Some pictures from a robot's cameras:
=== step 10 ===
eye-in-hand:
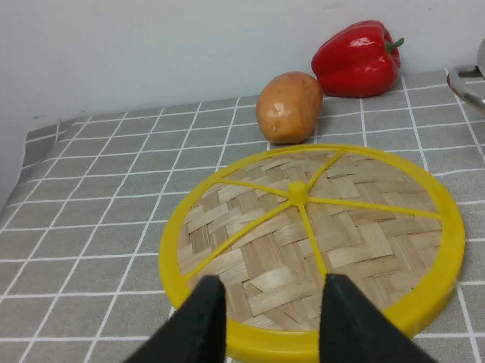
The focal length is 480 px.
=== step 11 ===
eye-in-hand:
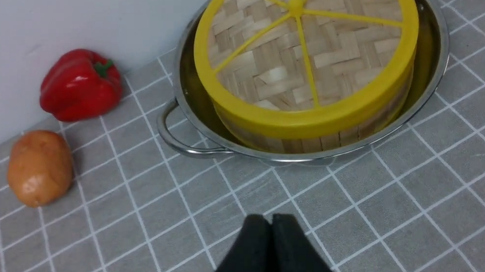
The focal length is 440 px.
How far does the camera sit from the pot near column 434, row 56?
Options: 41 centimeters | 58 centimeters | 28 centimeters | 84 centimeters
41 centimeters
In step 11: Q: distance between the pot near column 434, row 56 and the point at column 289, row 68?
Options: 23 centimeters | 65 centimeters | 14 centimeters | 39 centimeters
14 centimeters
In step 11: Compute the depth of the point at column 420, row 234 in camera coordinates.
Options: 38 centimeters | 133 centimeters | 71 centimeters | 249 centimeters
38 centimeters
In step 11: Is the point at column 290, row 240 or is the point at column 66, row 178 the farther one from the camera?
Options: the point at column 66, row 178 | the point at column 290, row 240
the point at column 66, row 178
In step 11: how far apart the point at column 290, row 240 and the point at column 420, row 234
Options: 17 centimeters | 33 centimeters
33 centimeters
